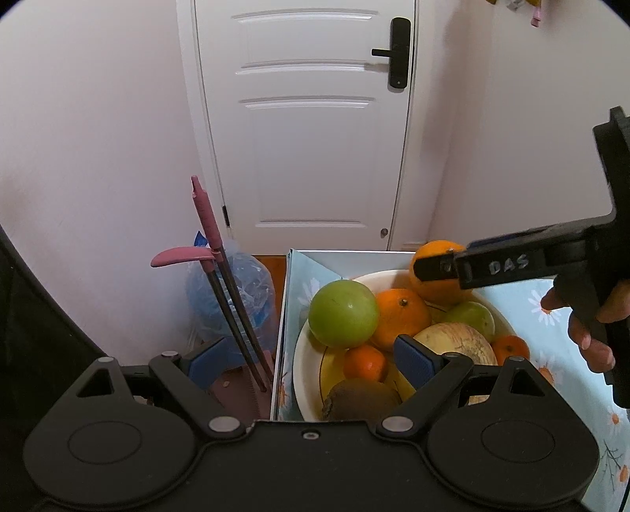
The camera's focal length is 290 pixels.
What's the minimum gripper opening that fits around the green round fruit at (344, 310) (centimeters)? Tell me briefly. Around 5.0 cm, I'd say.
